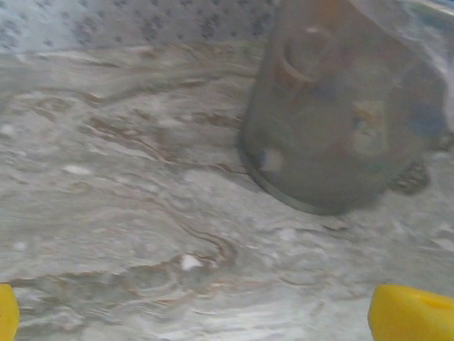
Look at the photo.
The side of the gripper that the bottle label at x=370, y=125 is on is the right.
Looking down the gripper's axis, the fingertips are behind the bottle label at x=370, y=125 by 27.0 centimetres.
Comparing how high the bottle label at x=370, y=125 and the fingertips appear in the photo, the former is higher.
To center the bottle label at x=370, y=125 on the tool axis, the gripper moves 17.8 centimetres right and 3.8 centimetres down.
